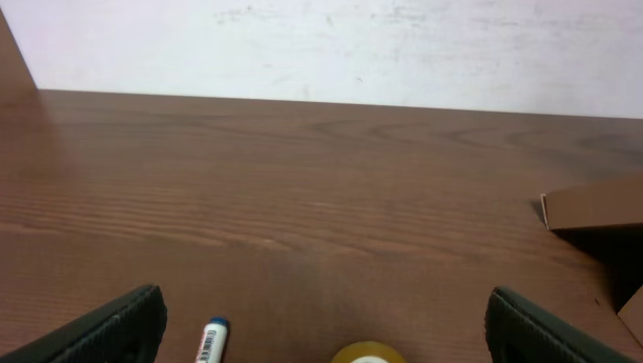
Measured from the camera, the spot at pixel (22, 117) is 52.4 cm away.
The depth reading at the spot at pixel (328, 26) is 49.6 cm.
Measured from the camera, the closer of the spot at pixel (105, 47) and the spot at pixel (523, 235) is the spot at pixel (523, 235).
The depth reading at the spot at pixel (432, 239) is 32.8 cm.
